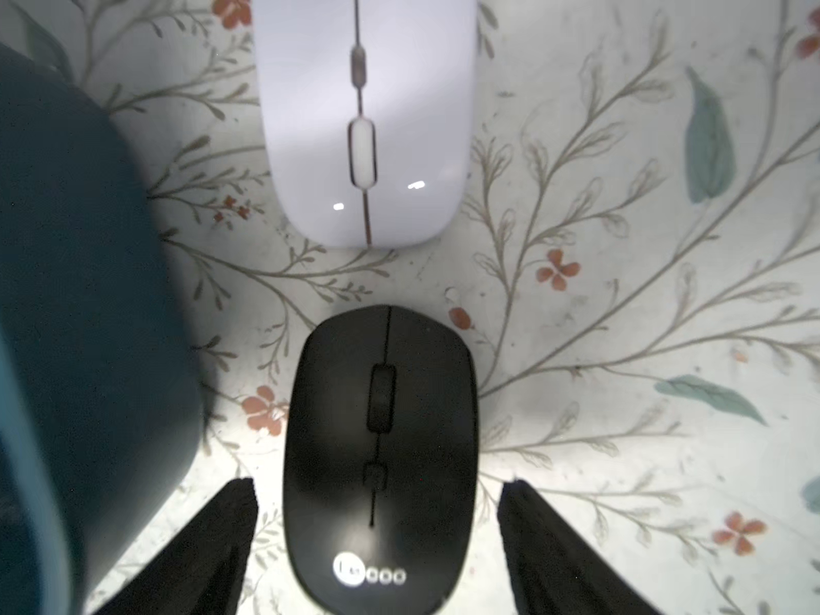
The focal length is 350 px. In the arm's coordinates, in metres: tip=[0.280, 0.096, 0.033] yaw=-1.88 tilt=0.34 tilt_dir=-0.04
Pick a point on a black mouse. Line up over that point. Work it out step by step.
Black mouse: at (380, 451)
Going straight down, the gripper lands at: (385, 489)
Offset right in the image: about -0.001 m
Offset up in the image: about 0.010 m
Image right, in the arm's axes = (cos(yaw), sin(yaw)) = (cos(-1.88), sin(-1.88)) = (-0.304, -0.953)
Image up, in the arm's axes = (-sin(yaw), cos(yaw)) = (0.953, -0.304)
Move = offset right * image right + offset up * image up = -0.001 * (-0.304, -0.953) + 0.010 * (0.953, -0.304) = (0.010, -0.002) m
Goal = tip + move = (0.280, 0.096) + (0.010, -0.002) = (0.290, 0.094) m
Distance to move = sqrt(0.010^2 + (-0.002)^2) = 0.010 m
Lined up before the move (within 0.02 m)? 0.010 < 0.02, so yes
